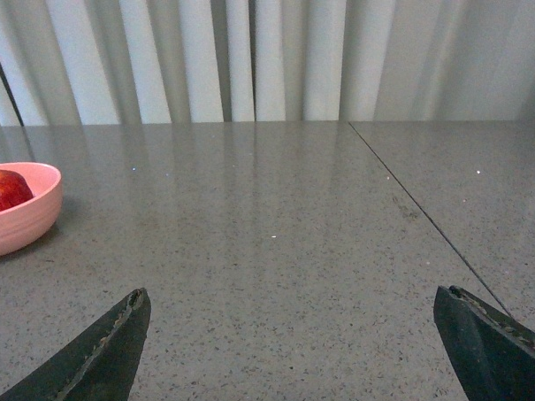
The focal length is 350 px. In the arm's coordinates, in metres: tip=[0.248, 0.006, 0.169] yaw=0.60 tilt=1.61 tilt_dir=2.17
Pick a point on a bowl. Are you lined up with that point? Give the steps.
Bowl: pixel (10, 226)
Where the gripper would land if it went straight down: below the image
Error right in the image: about -0.214 m
Error up in the image: about 0.174 m
Image right, in the arm's axes = (cos(yaw), sin(yaw)) = (cos(0.60), sin(0.60)) = (0.825, 0.565)
Image up, in the arm's axes = (-sin(yaw), cos(yaw)) = (-0.565, 0.825)
Move = error right * image right + error up * image up = -0.214 * (0.825, 0.565) + 0.174 * (-0.565, 0.825) = (-0.275, 0.023) m
Target = tip + move = (0.248, 0.006) + (-0.275, 0.023) = (-0.027, 0.029) m
Distance to move = sqrt((-0.275)^2 + 0.023^2) = 0.276 m
Lined up (within 0.02 m)? 0.276 >= 0.02, so no
